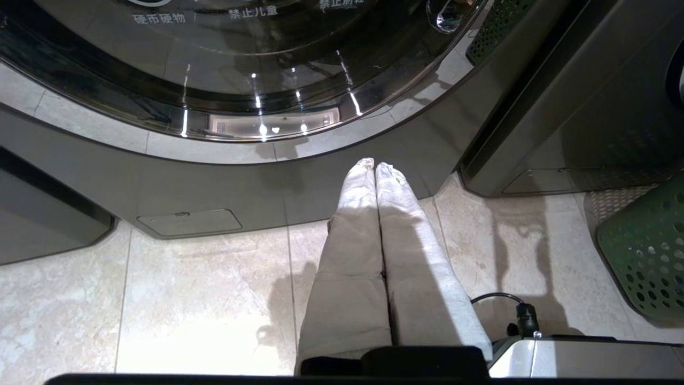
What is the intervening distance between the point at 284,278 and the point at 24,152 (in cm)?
46.1

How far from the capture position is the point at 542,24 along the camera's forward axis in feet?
1.235

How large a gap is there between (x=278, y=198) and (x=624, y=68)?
52.2 cm

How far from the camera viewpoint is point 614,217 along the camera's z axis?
0.715 m

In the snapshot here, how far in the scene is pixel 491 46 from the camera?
37.6cm

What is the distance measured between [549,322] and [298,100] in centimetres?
66.0

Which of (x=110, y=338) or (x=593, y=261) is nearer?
(x=110, y=338)

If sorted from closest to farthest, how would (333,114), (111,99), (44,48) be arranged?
(44,48) → (111,99) → (333,114)

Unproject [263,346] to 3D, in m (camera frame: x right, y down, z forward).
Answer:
(-0.153, 0.290, 0.666)

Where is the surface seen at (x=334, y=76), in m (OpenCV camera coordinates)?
(-0.010, -0.130, 0.385)

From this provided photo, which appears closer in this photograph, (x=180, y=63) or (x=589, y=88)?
(x=180, y=63)

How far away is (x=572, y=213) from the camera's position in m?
0.801

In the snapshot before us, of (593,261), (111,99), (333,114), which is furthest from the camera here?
(593,261)

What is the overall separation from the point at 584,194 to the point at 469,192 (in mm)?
273

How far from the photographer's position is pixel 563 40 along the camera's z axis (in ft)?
1.415

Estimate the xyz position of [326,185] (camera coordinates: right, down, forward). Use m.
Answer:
(-0.029, -0.016, 0.605)

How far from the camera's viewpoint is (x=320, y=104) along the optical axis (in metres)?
0.416

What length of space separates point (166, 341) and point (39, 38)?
1.850 ft

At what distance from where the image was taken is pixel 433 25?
1.139 feet

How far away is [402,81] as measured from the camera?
397 mm

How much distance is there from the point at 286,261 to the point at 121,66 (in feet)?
1.616

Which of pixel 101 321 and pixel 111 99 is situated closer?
pixel 111 99

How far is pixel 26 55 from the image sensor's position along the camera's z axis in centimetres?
28.7
